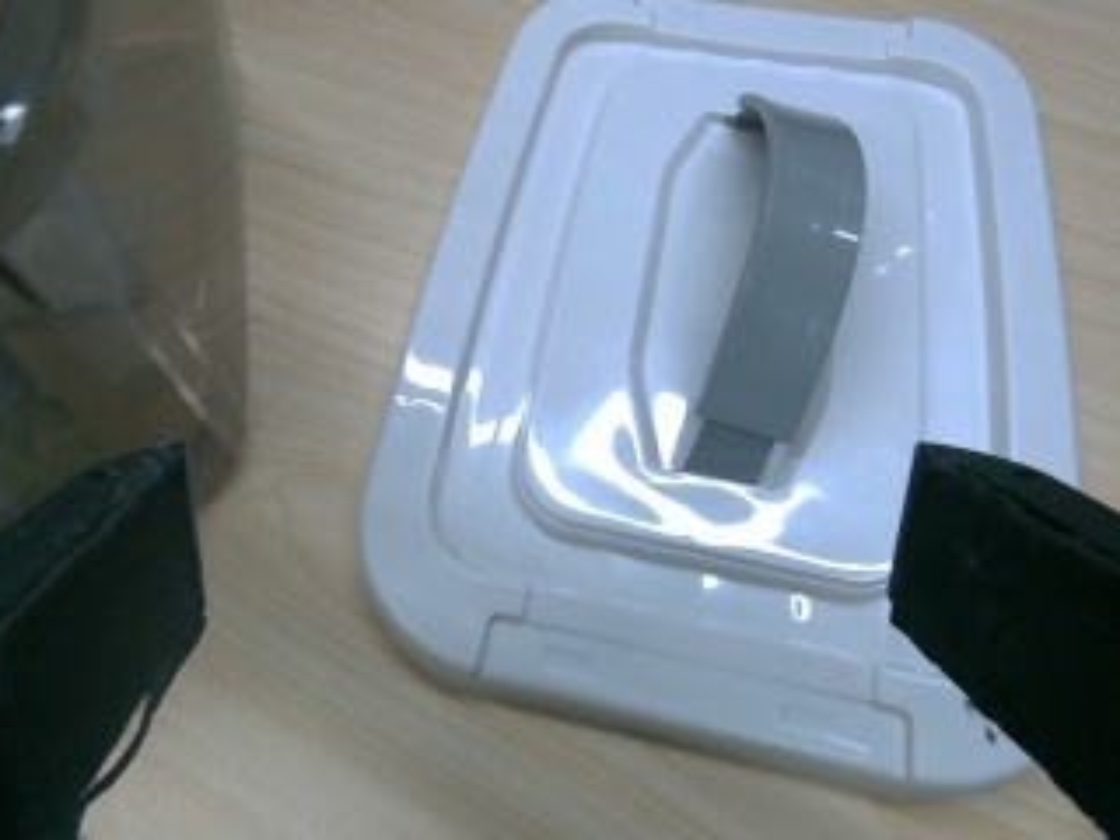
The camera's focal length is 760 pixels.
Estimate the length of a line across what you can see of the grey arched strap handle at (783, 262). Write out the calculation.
Real size ≈ 9.8 cm
Edge pixels: (752, 485), (805, 114)
Size in pixels = √((805 − 752)² + (485 − 114)²) = 375 px
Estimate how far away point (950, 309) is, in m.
0.212
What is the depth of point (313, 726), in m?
0.176
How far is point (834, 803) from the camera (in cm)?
16.4
